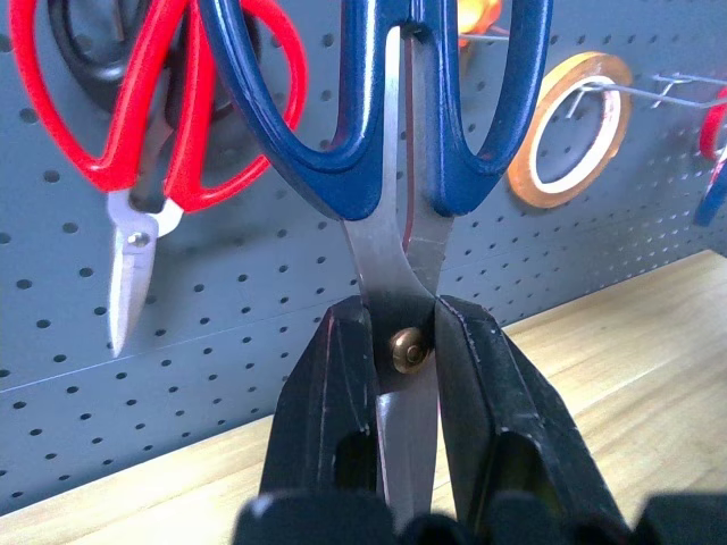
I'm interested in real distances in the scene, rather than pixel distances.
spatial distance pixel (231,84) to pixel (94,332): 20.6 cm.
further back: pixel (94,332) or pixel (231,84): Pixel (94,332).
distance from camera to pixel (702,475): 32.0 cm.
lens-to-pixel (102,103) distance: 15.2 cm.
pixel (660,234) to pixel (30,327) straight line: 56.1 cm.
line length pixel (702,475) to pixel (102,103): 42.8 cm.
